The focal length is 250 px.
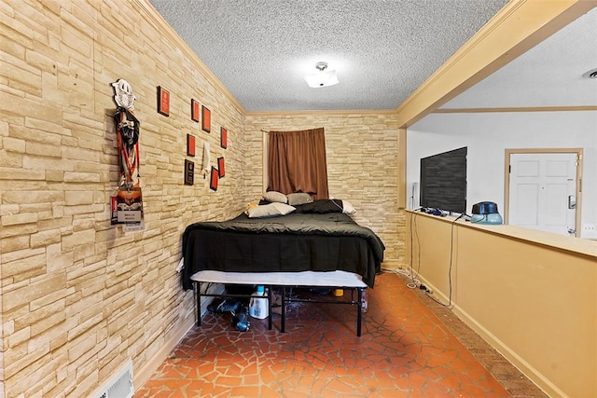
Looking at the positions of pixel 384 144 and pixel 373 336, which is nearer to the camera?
pixel 373 336

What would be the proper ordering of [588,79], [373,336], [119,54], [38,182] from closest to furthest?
[38,182]
[119,54]
[373,336]
[588,79]

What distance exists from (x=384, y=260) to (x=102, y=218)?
11.7 feet

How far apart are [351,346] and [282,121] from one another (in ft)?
10.2

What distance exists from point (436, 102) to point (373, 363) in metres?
2.52

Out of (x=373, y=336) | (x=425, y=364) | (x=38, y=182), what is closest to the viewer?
(x=38, y=182)

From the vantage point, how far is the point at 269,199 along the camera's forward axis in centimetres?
378

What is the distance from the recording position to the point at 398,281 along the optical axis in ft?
11.1

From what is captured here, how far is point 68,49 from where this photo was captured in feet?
3.61

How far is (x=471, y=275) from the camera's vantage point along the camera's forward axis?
2234mm

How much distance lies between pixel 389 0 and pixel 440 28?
1.80 feet

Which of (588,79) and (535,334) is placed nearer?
(535,334)

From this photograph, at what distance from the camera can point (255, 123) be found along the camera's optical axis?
154 inches

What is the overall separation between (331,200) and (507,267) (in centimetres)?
215

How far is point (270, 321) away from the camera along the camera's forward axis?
220 cm

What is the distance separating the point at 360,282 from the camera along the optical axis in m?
2.00

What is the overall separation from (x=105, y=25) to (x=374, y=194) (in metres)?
3.46

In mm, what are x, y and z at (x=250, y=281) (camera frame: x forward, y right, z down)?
(2094, -397, 678)

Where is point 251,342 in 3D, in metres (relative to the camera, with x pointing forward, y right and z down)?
(2.02, -0.38, 1.15)

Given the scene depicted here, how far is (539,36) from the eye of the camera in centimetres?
149

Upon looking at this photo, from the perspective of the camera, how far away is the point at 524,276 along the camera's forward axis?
167 centimetres

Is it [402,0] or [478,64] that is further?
[478,64]

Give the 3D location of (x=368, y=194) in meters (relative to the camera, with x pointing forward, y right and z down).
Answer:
(3.89, 1.08, -0.07)
